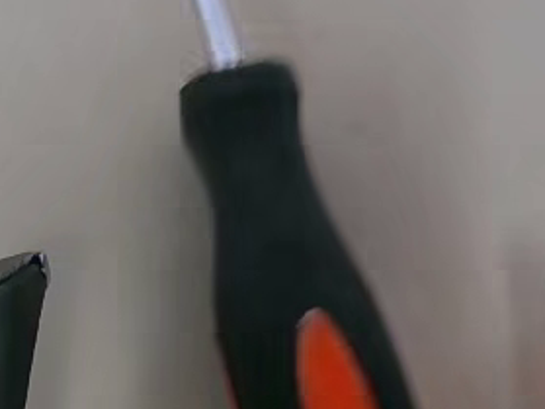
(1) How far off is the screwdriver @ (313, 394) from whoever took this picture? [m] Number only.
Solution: 0.103
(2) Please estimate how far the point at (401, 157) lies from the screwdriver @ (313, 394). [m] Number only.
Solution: 0.051
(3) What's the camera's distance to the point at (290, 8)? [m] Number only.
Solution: 0.144
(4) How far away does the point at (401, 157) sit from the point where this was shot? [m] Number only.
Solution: 0.137
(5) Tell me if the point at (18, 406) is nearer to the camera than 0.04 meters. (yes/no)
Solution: No
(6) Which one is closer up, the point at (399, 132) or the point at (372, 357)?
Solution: point at (372, 357)
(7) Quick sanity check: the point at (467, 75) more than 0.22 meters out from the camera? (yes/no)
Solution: No
